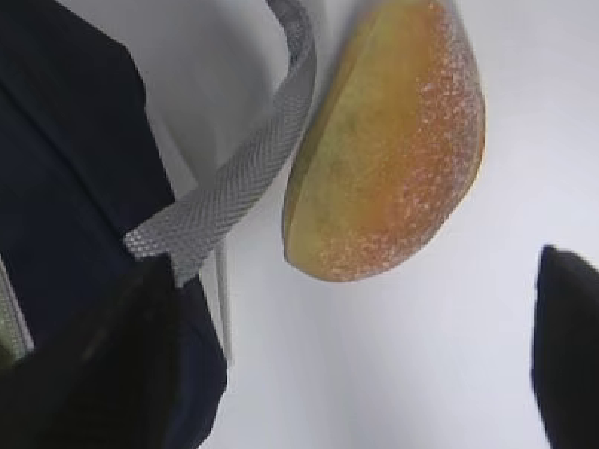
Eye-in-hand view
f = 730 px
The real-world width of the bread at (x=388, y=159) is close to 6.2 cm.
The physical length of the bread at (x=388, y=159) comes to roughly 11.0 cm.
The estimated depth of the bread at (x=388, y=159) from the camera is 25.0 cm.
